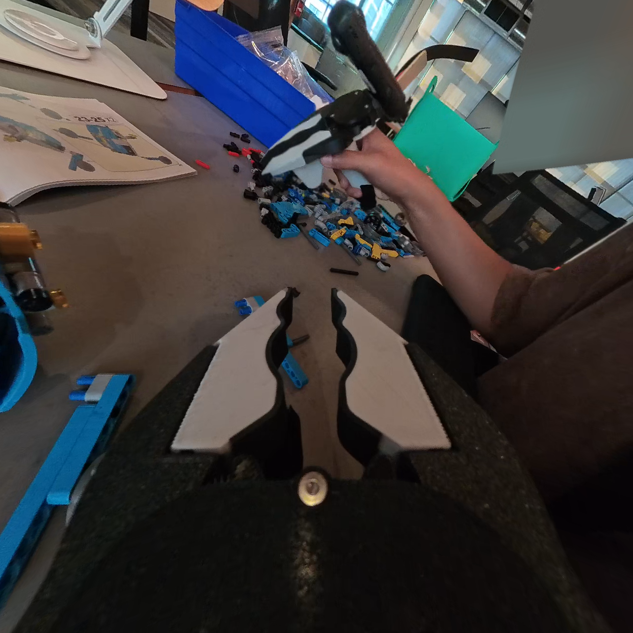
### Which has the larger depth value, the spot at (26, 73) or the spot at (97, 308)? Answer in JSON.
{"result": "spot at (26, 73)"}

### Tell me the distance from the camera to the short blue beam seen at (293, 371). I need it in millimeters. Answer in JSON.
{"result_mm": 199}

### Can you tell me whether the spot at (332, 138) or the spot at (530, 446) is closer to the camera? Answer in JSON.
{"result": "spot at (530, 446)"}

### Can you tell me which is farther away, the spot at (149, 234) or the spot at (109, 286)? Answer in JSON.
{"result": "spot at (149, 234)"}

